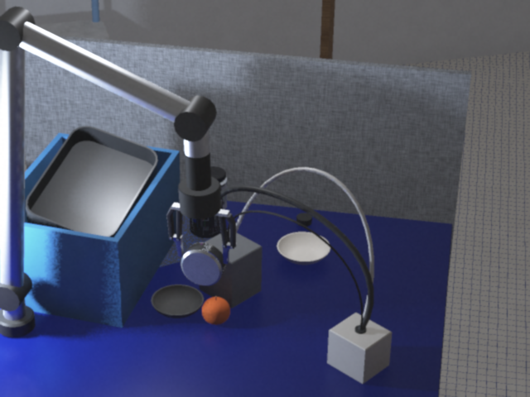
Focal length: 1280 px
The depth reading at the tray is 2.86 m.
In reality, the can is 0.08 m wide.
